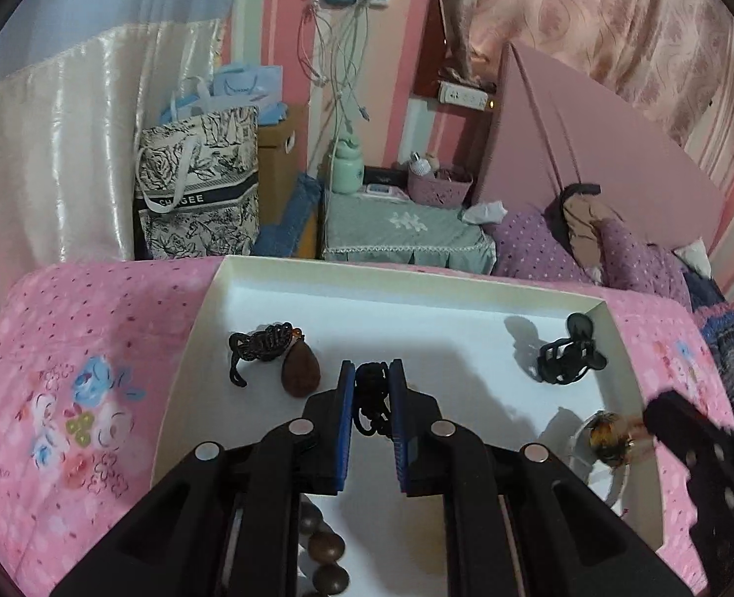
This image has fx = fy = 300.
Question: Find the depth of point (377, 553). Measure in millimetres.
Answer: 124

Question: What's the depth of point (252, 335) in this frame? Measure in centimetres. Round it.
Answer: 19

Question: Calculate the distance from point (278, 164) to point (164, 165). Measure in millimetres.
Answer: 293

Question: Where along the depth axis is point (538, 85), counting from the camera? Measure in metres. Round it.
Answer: 0.62

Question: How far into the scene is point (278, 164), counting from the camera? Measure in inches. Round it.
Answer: 26

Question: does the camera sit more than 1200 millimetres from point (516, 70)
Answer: nope

